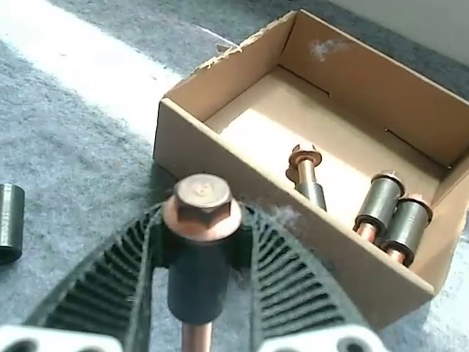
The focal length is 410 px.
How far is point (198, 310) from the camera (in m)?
0.121
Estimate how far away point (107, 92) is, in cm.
27.8
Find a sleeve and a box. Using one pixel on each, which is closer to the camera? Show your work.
Sleeve: at (196, 284), depth ≈ 11.4 cm
Box: at (225, 154), depth ≈ 20.0 cm
Compare the depths: 11.4 < 20.0
Answer: sleeve
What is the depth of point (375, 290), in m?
0.186
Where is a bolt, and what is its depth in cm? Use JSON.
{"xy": [202, 205], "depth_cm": 10.5}
